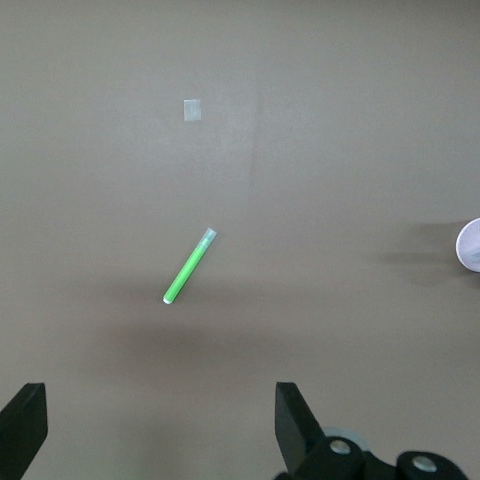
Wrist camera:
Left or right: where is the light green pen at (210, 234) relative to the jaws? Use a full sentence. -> Measured against the claw, the light green pen lies right.
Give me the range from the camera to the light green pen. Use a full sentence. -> The z-distance from the camera to the light green pen is 22.7 inches.
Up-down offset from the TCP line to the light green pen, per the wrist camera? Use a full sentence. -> The gripper-frame vertical offset from the gripper line to the light green pen comes out to 1.6 inches up.
